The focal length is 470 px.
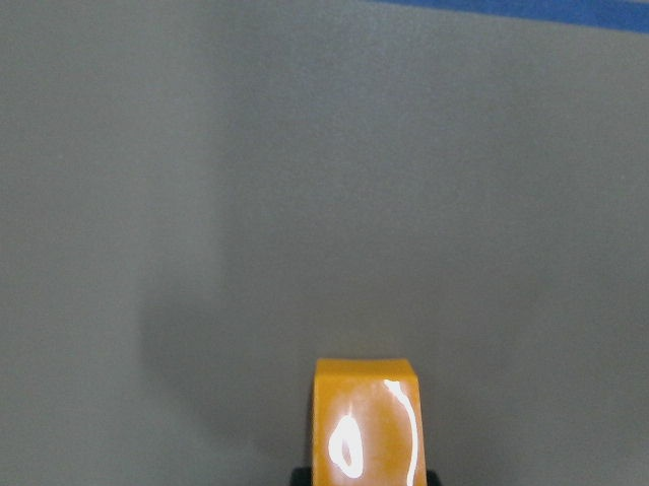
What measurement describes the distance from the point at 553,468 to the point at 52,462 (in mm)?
176

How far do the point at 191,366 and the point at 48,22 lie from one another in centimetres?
12.7

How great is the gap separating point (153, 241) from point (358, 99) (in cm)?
8.5

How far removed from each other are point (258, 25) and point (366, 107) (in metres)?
0.04

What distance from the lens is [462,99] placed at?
0.16 metres

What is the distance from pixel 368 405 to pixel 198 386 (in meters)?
0.06

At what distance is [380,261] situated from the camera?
0.16 meters

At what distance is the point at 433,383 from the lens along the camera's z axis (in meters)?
0.16

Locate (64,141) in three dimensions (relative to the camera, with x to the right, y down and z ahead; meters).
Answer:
(-0.089, -0.035, 0.161)

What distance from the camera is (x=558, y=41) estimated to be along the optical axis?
0.508ft

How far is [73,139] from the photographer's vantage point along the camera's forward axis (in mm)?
161

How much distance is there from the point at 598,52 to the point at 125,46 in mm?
158

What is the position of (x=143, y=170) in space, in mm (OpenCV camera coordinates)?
(-62, -25, 161)

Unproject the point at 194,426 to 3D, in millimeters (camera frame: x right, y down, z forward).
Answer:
(-45, 64, 164)

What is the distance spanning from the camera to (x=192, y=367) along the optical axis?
0.536 ft

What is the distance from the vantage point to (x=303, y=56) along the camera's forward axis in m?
0.16

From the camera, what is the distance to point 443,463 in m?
0.16

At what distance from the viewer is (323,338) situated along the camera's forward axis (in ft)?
0.53
